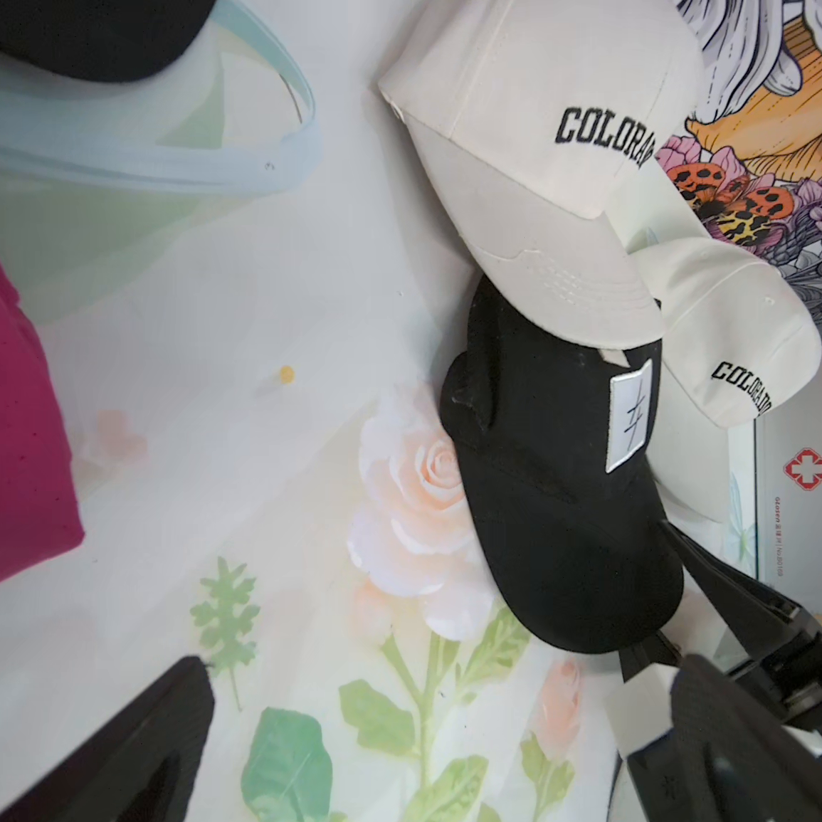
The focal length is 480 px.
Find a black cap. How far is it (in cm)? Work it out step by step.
Location: (549, 416)
Edges: (545, 332), (576, 651)
Size in pixels = √((576 - 545)² + (651 - 332)²) = 321 px
Physical size ≈ 16.3 cm
Depth = focal length × physical size / size in pixels = 480 × 16.3 / 321 = 24.4 cm
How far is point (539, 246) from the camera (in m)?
0.239
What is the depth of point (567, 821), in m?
0.265
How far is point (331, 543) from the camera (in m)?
0.193
